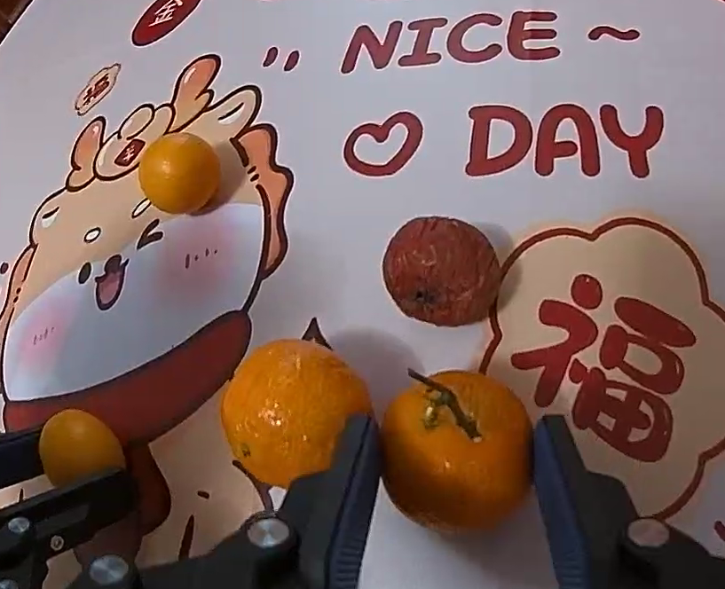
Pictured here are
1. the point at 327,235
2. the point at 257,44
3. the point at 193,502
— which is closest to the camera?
the point at 193,502

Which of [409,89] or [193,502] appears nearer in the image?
[193,502]

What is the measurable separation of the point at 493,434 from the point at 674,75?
0.151 meters

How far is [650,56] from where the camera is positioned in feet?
0.561

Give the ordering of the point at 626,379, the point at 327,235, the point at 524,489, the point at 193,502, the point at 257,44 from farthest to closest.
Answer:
the point at 257,44
the point at 327,235
the point at 193,502
the point at 626,379
the point at 524,489

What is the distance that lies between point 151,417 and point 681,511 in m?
0.172

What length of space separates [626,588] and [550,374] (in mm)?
83

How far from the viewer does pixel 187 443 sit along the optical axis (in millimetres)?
173

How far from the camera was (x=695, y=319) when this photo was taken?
0.434ft

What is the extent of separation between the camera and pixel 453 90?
7.60 inches

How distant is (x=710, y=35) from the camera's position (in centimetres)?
16.6

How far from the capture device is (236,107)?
0.230 metres

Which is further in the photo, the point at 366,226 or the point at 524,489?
the point at 366,226

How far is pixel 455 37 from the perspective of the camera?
20.5 cm

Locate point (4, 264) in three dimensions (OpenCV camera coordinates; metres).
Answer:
(-0.203, -0.015, 0.256)

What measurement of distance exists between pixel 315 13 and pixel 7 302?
0.707 feet

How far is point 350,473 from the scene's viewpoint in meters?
0.097

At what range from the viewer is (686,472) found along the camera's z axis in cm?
11.8

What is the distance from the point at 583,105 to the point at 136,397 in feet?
0.635

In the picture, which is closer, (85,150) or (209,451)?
(209,451)

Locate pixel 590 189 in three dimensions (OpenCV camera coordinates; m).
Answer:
(0.072, -0.034, 0.159)

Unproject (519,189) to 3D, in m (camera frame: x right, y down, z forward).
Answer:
(0.050, -0.034, 0.167)

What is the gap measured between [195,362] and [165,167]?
7.2 centimetres
